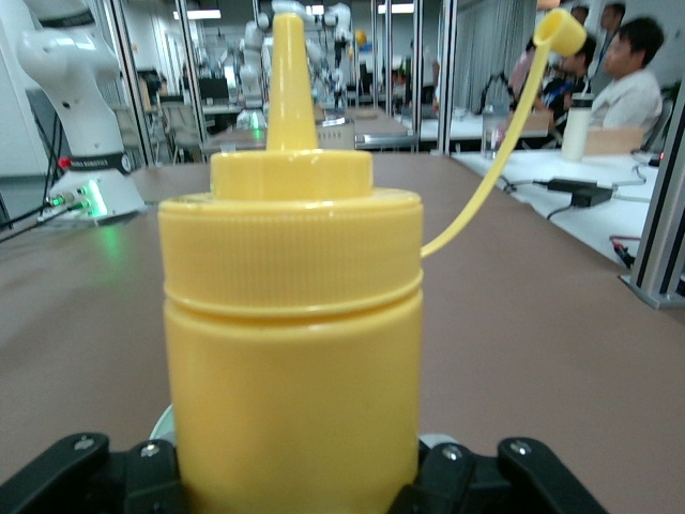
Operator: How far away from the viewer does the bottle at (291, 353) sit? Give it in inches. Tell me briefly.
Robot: 2.8 inches or so.
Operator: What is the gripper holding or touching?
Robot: A yellow squeeze bottle
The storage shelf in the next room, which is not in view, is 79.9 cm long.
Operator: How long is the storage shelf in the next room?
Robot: 79.9 cm
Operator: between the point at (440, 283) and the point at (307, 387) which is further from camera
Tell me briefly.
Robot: The point at (440, 283), I'd say.
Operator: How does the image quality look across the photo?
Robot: The image is a bit soft and grainy, with the background less clear than the foreground.
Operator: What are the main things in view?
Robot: Yellow squeeze bottle, gripper fingers, brown table, white robot arms, people, cables
